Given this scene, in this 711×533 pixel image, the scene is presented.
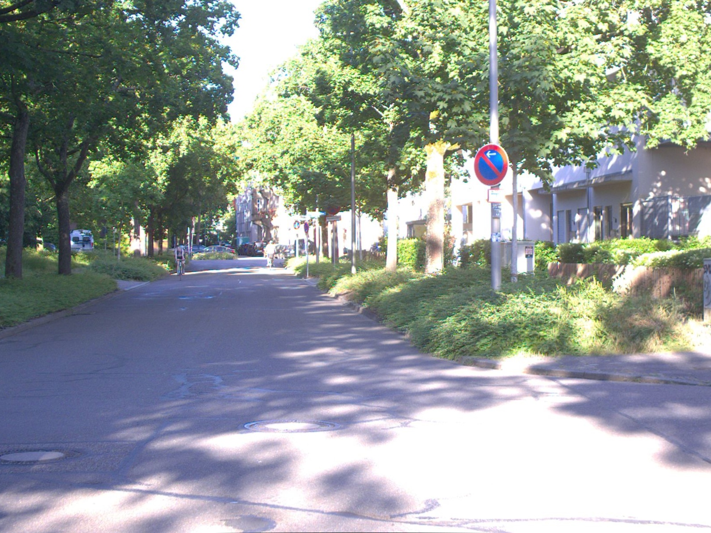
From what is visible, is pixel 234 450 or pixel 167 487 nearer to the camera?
pixel 167 487

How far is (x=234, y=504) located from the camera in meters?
8.66

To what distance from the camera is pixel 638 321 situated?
19.5m

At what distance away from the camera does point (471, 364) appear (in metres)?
18.1

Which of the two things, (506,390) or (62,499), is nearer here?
(62,499)

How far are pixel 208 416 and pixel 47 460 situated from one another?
2507 millimetres

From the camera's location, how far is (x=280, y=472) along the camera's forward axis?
961 cm

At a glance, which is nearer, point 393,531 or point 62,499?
point 393,531

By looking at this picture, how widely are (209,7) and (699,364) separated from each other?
23.2 m

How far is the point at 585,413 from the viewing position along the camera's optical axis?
500 inches

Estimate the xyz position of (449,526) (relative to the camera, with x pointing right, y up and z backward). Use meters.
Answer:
(0.50, -1.36, -8.02)

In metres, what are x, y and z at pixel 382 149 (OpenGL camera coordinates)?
(0.83, 3.51, -46.01)

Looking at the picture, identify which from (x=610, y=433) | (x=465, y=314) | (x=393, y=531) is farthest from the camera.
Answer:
(x=465, y=314)

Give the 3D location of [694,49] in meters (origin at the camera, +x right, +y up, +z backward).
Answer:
(6.94, 4.43, -31.21)

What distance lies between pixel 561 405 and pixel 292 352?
7.40m

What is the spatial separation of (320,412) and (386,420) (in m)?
0.77

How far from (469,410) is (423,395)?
1370 mm

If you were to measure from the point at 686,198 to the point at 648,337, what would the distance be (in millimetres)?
27434

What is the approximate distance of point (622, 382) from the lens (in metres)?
15.8

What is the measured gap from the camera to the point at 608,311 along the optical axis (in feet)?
65.0

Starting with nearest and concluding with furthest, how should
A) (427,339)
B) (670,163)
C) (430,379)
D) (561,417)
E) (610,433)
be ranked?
1. (610,433)
2. (561,417)
3. (430,379)
4. (427,339)
5. (670,163)

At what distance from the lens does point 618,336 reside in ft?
63.6

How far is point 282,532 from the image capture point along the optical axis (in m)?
7.85
